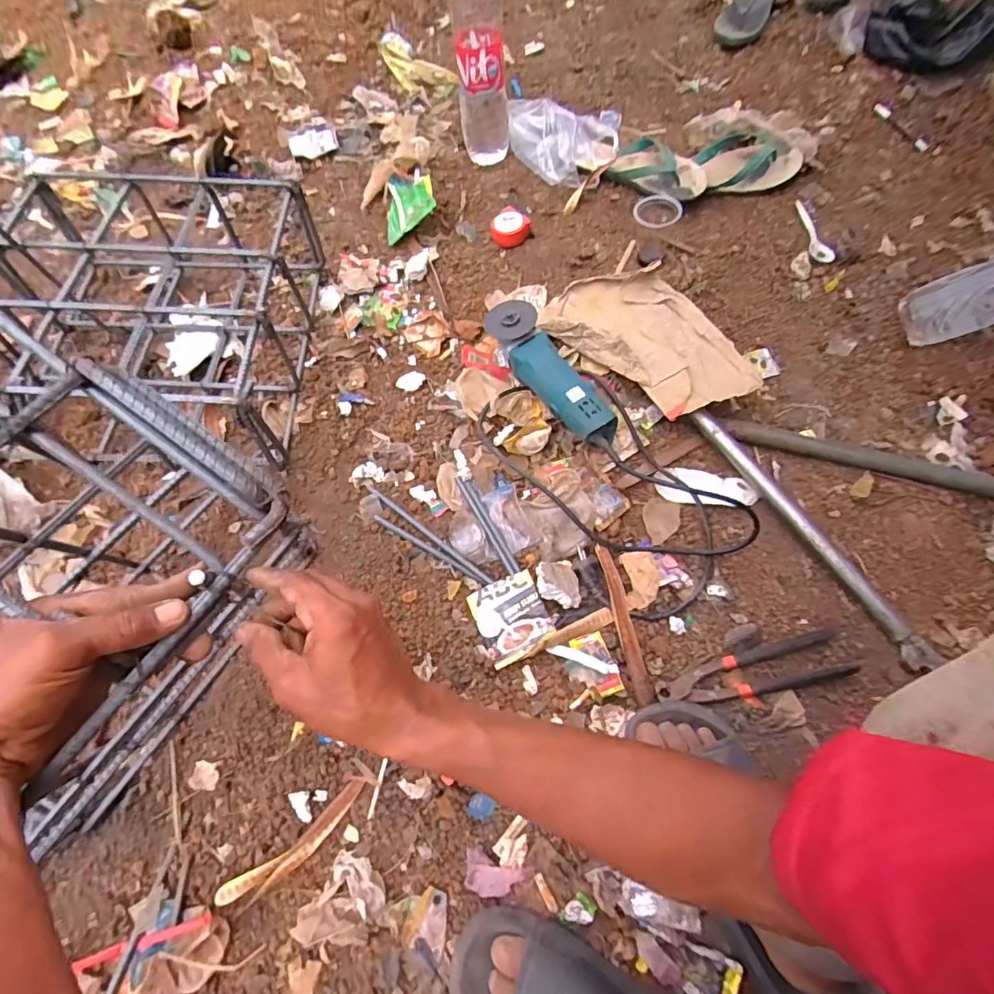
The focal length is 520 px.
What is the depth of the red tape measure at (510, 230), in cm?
90.3
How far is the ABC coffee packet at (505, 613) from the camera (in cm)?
62.0
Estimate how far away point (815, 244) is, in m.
0.889
